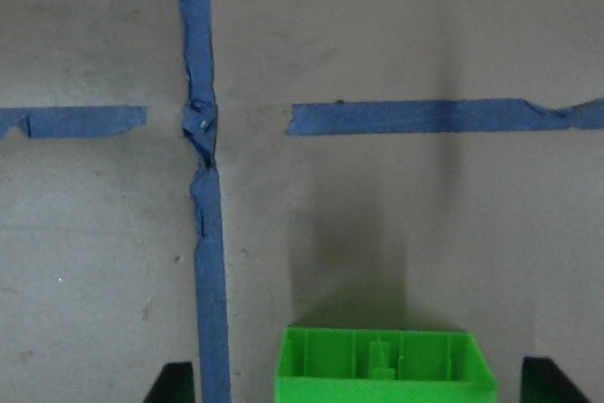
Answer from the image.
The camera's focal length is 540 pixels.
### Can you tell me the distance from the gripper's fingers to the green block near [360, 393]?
Around 10 millimeters

